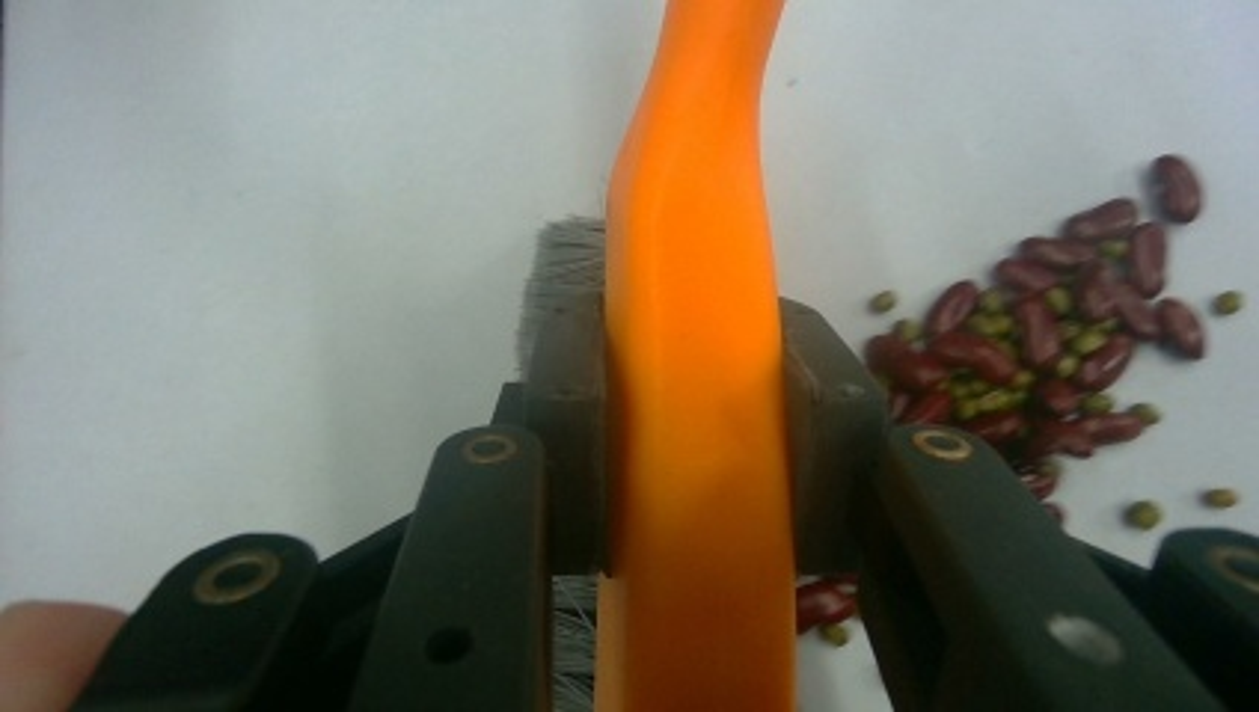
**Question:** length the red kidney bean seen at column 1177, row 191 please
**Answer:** 15 millimetres.

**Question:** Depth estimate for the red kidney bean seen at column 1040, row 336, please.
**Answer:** 131 millimetres.

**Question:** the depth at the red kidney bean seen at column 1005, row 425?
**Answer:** 128 millimetres.

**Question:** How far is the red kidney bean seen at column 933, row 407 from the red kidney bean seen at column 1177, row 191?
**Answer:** 73 millimetres.

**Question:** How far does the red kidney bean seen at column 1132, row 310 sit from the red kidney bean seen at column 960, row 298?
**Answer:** 34 millimetres.

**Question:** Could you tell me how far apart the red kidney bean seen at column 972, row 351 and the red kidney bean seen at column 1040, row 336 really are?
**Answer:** 15 millimetres.

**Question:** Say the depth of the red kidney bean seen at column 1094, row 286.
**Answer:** 134 millimetres.

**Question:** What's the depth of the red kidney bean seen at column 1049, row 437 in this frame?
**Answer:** 127 millimetres.

